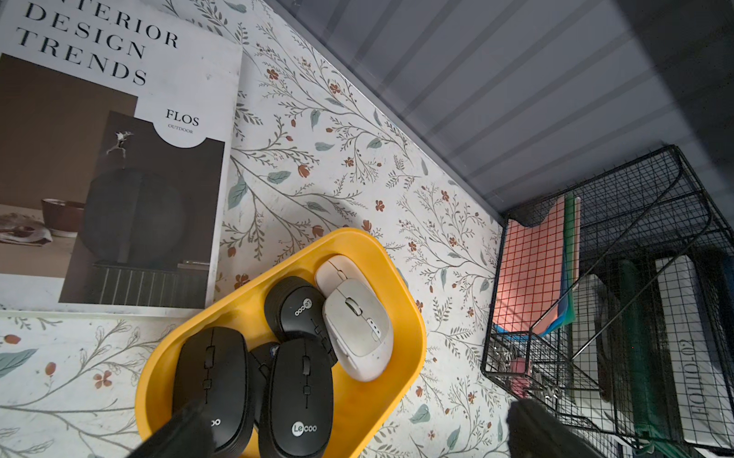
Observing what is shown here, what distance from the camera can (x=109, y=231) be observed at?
22.7 cm

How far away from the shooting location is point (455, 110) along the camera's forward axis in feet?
1.68

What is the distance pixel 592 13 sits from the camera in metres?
0.37

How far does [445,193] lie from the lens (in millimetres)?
533

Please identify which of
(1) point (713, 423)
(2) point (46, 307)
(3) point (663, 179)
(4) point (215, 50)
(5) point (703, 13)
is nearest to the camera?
(2) point (46, 307)

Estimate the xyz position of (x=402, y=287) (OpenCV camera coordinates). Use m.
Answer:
(0.038, 0.061, 0.338)

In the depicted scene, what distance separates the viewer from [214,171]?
0.28m

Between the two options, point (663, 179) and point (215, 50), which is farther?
point (663, 179)

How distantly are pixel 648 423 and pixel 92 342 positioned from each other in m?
0.69

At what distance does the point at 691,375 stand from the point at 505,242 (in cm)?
29.6

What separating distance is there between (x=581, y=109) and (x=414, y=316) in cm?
36.8

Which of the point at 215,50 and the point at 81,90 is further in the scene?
the point at 215,50

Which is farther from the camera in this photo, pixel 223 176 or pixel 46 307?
pixel 223 176

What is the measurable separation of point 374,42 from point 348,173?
20.2 cm

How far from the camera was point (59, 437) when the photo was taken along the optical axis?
0.680ft

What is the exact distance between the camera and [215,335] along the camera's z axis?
10.02 inches

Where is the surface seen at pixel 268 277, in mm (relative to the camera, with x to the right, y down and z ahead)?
(-85, 39, 260)

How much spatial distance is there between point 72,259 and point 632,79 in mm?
607

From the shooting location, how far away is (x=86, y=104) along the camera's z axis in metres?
0.24

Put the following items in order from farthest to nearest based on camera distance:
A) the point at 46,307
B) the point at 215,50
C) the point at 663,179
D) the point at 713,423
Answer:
the point at 663,179, the point at 713,423, the point at 215,50, the point at 46,307

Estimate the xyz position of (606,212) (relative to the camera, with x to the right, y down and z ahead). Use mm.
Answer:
(414, -25, 549)

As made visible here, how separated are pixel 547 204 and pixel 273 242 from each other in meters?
0.49

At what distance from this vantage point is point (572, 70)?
418 mm
